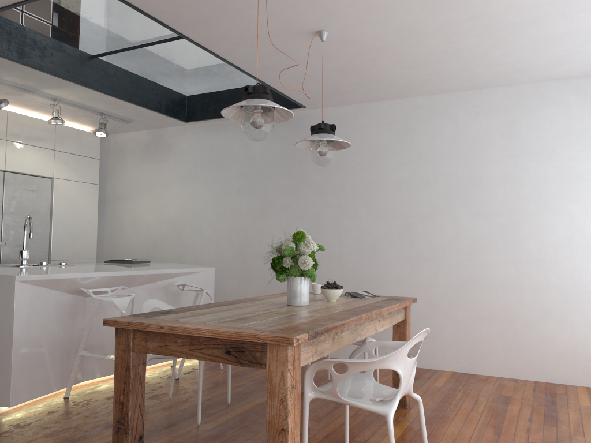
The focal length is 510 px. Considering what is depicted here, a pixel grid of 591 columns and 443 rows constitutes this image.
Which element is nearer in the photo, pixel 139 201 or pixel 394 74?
pixel 394 74

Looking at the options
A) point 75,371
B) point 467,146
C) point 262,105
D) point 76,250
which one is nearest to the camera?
point 262,105

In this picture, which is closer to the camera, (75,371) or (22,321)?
(22,321)

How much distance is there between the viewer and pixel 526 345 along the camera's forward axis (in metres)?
4.26

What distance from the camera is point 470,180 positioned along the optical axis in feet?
14.9

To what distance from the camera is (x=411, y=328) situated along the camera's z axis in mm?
4699

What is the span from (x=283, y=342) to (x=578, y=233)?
3253mm

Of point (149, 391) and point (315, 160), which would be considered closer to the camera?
point (315, 160)

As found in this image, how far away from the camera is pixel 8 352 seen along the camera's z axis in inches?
126

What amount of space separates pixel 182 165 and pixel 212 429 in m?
3.65

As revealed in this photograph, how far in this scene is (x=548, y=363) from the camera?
4.18m

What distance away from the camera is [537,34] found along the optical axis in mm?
3409

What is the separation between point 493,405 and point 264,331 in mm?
2279

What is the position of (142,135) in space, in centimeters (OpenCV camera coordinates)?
(-189, -107, 633)

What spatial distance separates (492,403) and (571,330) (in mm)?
1083

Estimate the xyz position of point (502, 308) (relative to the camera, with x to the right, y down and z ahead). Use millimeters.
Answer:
(1764, 746, 4364)

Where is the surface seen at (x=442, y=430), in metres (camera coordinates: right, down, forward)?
(0.87, 1.24, 3.03)

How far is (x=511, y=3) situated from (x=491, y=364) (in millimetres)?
2885

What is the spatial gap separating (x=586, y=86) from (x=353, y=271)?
2.54 m

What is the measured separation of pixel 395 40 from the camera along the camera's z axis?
3.53m

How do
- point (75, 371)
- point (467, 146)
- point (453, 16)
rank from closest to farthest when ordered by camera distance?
point (453, 16) → point (75, 371) → point (467, 146)

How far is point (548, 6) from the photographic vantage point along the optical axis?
3010mm

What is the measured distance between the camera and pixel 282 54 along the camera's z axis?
3805mm
